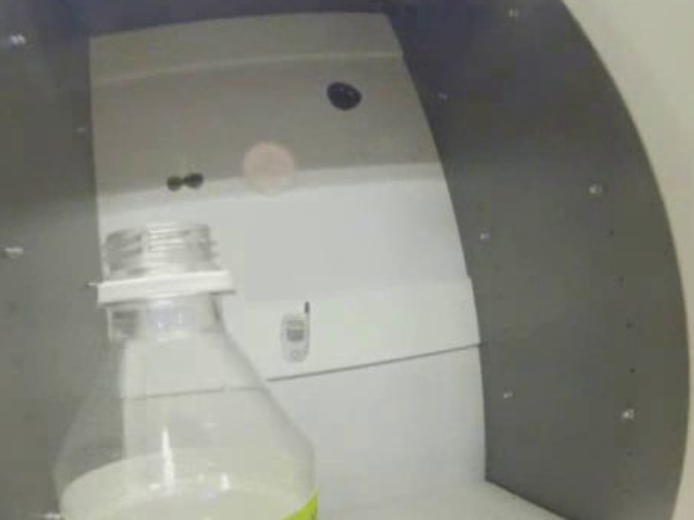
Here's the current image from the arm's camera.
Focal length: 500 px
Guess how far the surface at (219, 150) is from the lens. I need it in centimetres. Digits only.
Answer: 35.3
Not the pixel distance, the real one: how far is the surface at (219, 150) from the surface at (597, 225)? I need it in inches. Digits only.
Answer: 10.4
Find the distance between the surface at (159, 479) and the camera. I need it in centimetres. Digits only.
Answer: 8.8
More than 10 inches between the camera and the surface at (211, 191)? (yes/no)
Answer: Yes.
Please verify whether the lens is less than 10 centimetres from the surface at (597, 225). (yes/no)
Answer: No.
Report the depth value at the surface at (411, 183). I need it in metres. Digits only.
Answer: 0.376
